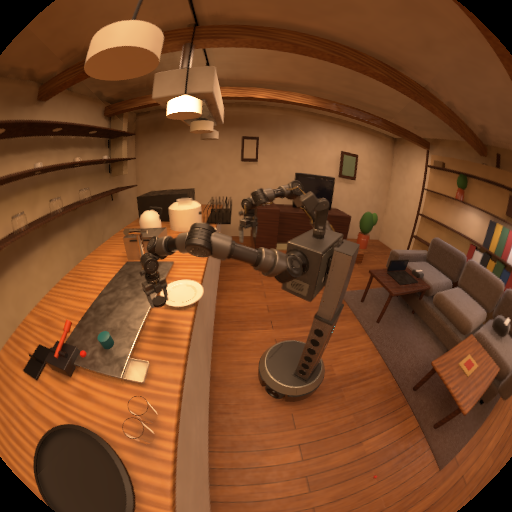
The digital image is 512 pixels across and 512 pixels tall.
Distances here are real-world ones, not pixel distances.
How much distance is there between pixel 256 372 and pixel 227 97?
11.371 ft

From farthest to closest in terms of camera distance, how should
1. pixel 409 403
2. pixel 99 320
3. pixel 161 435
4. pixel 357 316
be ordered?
pixel 357 316, pixel 409 403, pixel 99 320, pixel 161 435

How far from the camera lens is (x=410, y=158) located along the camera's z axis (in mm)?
3304

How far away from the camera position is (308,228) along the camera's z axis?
11.702ft

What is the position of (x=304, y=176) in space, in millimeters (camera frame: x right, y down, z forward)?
(914, -1498, 3413)

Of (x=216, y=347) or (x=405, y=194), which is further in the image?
(x=405, y=194)

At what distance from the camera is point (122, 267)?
1.233 metres

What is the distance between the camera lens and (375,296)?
256.9 cm

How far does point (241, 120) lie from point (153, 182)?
2.324m

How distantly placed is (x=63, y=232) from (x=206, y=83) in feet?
7.935

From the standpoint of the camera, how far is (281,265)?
74.2 centimetres

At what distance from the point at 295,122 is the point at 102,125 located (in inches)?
147.71

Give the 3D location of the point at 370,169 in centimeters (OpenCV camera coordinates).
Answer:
(289.6, -218.8, 404.2)

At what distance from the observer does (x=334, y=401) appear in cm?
124.9

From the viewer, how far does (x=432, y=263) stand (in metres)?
2.447

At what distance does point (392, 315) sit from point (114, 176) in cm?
508.6

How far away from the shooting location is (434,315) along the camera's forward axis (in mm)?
1730

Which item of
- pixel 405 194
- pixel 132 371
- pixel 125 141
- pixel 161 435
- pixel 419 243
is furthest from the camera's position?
pixel 405 194

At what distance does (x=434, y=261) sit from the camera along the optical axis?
2.395 meters

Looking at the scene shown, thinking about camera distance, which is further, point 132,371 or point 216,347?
point 216,347

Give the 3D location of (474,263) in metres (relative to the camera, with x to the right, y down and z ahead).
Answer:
(3.219, 0.110, 1.580)

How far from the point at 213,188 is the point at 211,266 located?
2547mm

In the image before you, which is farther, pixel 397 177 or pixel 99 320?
pixel 397 177
